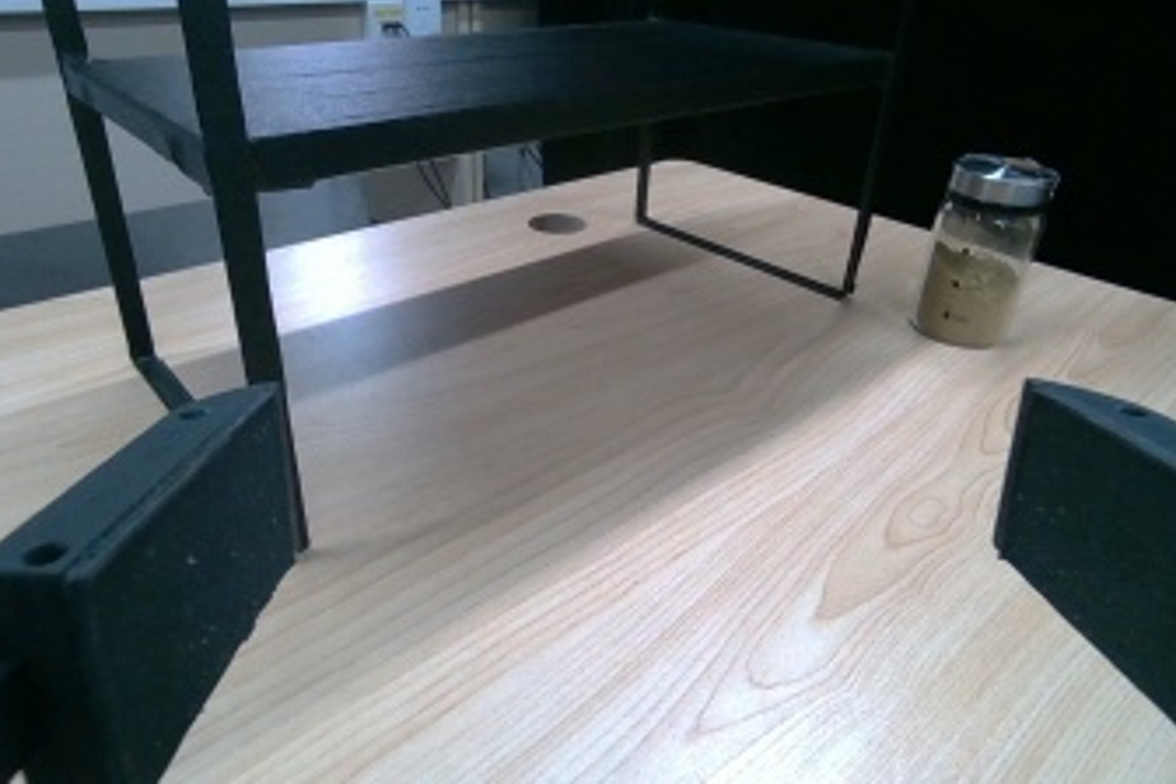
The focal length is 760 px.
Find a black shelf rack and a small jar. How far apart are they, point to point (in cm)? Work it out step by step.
Black shelf rack: at (278, 117), depth ≈ 29.6 cm
Small jar: at (999, 190), depth ≈ 51.9 cm
Offset in the image plane ≈ 41.5 cm
Depth offset = 51.9 - 29.6 = 22.3 cm
Distance = √(offset in the image plane² + depth offset²) = √(41.5² + 22.3²) = 47.1 cm
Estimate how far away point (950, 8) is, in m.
1.12
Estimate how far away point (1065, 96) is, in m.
1.04
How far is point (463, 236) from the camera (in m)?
0.73
